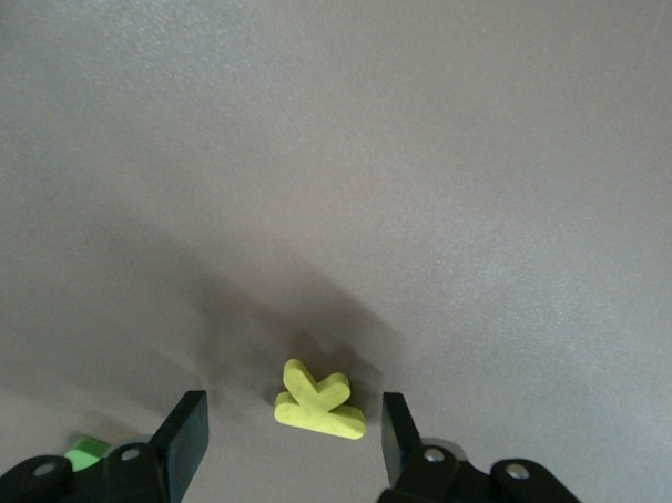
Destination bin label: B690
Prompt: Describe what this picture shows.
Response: Two black gripper fingers reach in from the bottom edge on either side of a small yellow letter-like piece on a plain greyish surface, with a bit of a green object showing behind the left finger.

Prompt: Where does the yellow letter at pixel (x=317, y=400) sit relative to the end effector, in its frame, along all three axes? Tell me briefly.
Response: 0.9 cm right, 1.5 cm up and 1.2 cm back.

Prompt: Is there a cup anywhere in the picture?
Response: No, there is no cup in view.

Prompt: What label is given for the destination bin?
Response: B690

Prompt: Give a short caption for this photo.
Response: Gripper over a yellow letter-shaped piece

